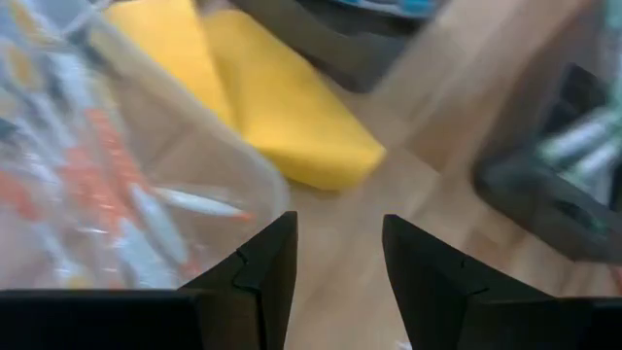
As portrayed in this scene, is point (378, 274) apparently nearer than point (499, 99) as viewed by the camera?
Yes

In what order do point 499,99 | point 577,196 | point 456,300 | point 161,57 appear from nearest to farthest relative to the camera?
1. point 456,300
2. point 577,196
3. point 161,57
4. point 499,99

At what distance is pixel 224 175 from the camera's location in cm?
24.0

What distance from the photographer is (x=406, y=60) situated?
288 millimetres

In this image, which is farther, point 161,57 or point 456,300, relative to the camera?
point 161,57

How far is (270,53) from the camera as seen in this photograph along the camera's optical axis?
271mm

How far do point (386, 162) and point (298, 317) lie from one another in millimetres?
137

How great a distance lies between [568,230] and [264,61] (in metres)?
0.265

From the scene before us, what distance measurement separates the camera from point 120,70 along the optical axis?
0.792 feet

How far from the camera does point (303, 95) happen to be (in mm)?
262

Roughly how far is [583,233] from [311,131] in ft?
0.657

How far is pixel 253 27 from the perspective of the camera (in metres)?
0.275

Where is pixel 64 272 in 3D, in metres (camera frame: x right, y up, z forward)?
(-0.168, -0.064, 0.210)

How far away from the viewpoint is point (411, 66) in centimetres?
28.7

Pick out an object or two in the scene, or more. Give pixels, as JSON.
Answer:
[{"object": "clear bin", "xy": [98, 175]}]

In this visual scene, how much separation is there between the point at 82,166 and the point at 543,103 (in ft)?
0.975

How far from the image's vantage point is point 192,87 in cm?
21.8

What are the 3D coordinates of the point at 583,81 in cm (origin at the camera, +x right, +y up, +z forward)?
(22.1, 7.9, 25.5)
